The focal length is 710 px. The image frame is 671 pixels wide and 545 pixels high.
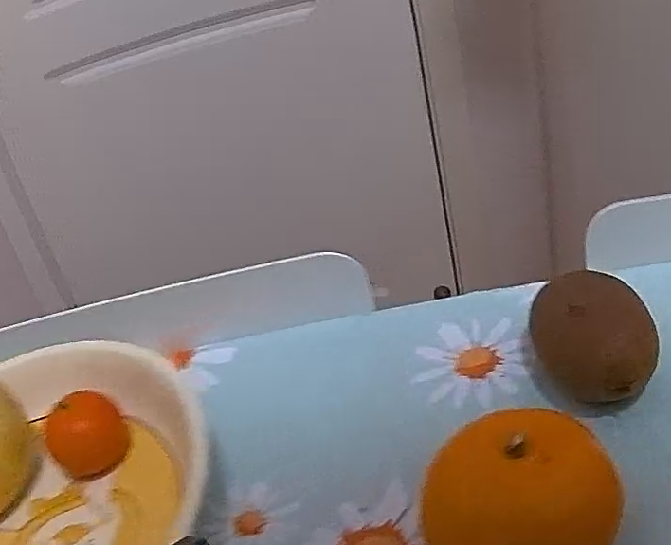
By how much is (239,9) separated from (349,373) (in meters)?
0.93

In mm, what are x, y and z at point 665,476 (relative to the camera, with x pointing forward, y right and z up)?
(224, 116, -71)

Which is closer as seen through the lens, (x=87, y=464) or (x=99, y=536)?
(x=99, y=536)

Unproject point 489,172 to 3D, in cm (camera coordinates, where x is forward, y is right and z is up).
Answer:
(124.4, 27.0, 18.2)

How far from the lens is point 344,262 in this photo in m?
0.33

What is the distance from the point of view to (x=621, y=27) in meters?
0.70

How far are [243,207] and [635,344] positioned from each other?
1.08 meters

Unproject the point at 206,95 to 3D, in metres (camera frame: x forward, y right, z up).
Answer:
(1.168, -0.223, 0.302)

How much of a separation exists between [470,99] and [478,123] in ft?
0.16

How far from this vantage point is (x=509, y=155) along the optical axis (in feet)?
4.03

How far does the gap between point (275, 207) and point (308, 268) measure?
3.152 feet

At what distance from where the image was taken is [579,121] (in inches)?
37.84

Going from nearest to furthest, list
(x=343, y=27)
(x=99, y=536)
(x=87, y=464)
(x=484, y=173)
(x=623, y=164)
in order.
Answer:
(x=99, y=536) → (x=87, y=464) → (x=623, y=164) → (x=343, y=27) → (x=484, y=173)

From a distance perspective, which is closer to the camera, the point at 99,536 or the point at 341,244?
the point at 99,536

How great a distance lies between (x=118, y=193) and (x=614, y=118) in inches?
33.92

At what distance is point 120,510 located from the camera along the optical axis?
0.26 metres

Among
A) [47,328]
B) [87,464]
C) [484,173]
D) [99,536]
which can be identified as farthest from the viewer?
[484,173]

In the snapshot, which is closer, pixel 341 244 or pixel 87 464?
pixel 87 464

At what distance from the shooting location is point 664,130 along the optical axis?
25.12 inches

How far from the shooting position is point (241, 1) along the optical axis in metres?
1.09

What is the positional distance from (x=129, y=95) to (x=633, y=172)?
82.4cm

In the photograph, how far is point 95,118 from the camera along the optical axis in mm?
1183

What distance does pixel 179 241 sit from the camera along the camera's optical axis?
4.311 ft
